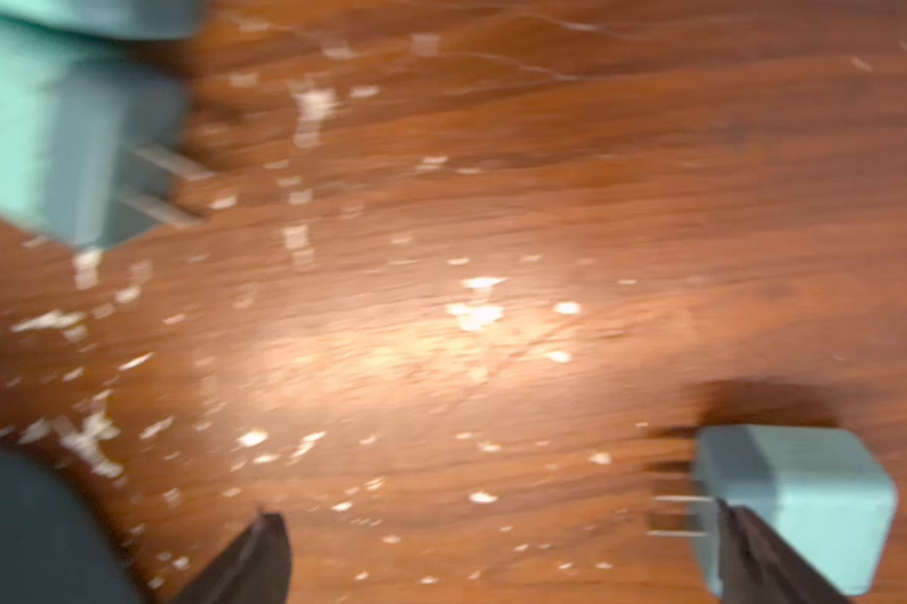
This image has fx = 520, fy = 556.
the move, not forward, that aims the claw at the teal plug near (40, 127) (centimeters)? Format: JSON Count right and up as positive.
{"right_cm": -10.0, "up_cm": 5.9}
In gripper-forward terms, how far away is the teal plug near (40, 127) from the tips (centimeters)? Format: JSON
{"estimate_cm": 5.2}
